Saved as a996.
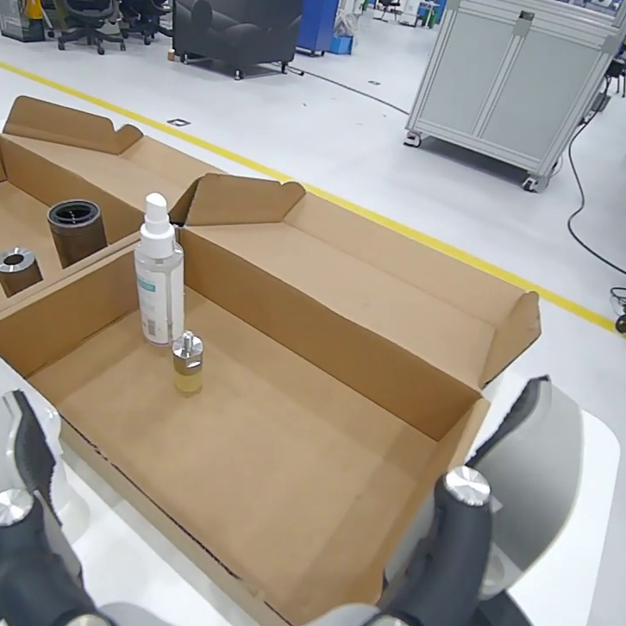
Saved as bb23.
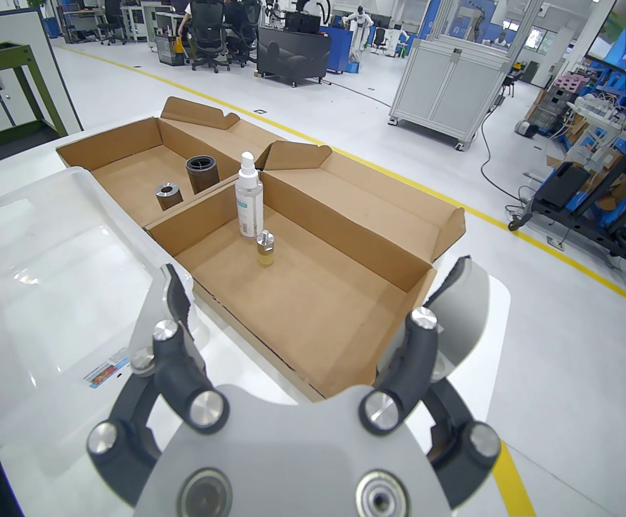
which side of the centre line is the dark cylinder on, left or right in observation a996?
left
